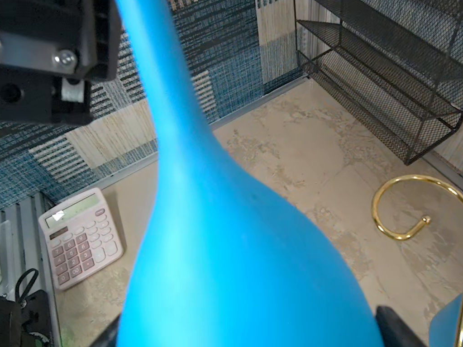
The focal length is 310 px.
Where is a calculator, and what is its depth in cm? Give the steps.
Location: (77, 225)
Edges: (62, 202), (94, 273)
Apparent span = sqrt((94 - 62)**2 + (273 - 202)**2) = 78 px
Physical span ~ 15.1 cm
Distance = focal length * physical span / apparent span = 310 * 15.1 / 78 = 60.0 cm
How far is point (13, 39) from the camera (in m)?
0.099
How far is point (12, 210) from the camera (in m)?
0.647
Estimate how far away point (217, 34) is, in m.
0.666
